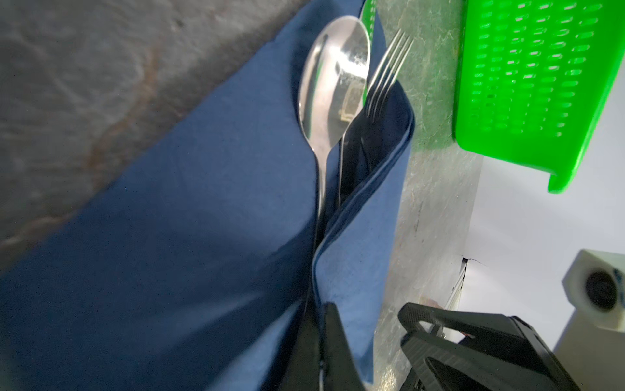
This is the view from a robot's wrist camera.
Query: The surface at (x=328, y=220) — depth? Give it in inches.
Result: Estimated at 4.2 inches.
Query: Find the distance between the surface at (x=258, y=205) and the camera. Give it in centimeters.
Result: Somewhere near 7.8 centimeters.
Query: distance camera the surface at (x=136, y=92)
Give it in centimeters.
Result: The surface at (x=136, y=92) sits about 5.3 centimeters away.
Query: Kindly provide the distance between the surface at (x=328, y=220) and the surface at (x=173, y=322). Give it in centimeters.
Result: 6.7 centimeters or so.
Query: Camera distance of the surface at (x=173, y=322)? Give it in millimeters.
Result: About 66 millimeters.
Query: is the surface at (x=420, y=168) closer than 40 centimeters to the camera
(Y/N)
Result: Y
